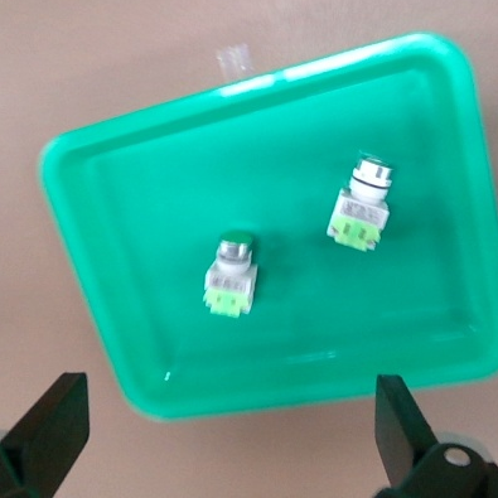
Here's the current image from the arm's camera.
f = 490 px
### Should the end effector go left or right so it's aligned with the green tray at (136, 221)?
Left

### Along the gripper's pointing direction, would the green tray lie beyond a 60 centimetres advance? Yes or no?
No

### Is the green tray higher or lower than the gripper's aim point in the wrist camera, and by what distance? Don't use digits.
Up two centimetres

